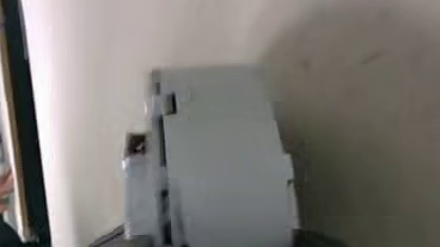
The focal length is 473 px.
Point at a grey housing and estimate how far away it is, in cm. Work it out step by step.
Location: (225, 234)
Edge pixels: (152, 237), (292, 231)
Size in the image = √((292 − 152)² + (237 − 231)²) = 140 px
Physical size ≈ 2.7 cm
Distance from the camera = focal length × physical size ÷ size in the image = 473 × 2.7 ÷ 140 = 9.1 cm
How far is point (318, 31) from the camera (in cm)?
12.5
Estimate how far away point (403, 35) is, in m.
0.102
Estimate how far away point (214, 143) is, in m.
0.093
